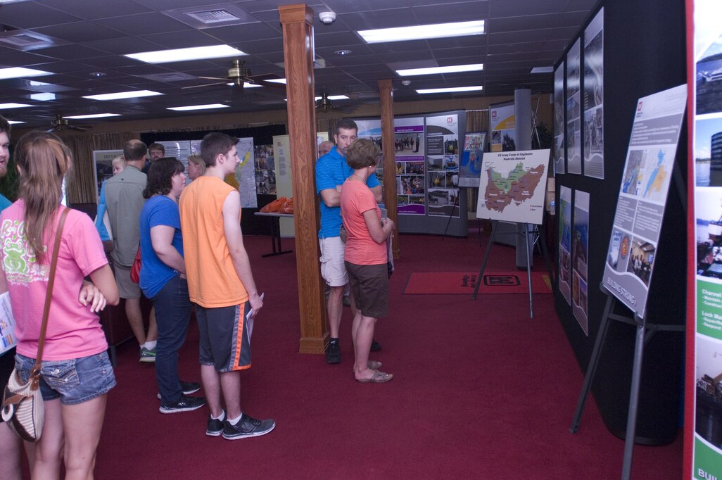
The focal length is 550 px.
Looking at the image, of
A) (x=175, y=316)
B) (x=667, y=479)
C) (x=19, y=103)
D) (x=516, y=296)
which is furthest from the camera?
(x=19, y=103)

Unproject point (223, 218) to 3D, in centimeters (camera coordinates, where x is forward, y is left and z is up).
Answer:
(246, 62, 10)

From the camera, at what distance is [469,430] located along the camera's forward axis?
2831mm

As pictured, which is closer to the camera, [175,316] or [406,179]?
[175,316]

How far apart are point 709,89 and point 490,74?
750 centimetres

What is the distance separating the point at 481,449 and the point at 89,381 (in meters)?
1.80

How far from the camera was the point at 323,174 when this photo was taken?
12.2ft

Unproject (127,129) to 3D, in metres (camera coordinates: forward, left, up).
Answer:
(14.37, 6.17, 2.91)

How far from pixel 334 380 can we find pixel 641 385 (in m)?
1.78

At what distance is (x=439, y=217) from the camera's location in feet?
33.2

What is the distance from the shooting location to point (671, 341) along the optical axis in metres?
2.51

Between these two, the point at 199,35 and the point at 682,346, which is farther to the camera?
the point at 199,35

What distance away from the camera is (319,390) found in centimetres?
340

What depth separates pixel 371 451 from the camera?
266 centimetres

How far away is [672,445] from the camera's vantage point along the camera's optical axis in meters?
2.61

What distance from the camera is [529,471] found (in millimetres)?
2441

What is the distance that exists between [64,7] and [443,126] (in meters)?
6.76

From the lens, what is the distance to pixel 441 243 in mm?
9315

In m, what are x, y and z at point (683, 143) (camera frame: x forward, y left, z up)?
(2.25, -1.32, 0.39)

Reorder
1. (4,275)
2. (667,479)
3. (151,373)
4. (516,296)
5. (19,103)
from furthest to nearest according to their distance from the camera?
1. (19,103)
2. (516,296)
3. (151,373)
4. (667,479)
5. (4,275)

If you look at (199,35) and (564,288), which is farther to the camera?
(199,35)

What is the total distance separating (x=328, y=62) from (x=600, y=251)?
517 centimetres

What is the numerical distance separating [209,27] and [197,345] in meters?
3.04
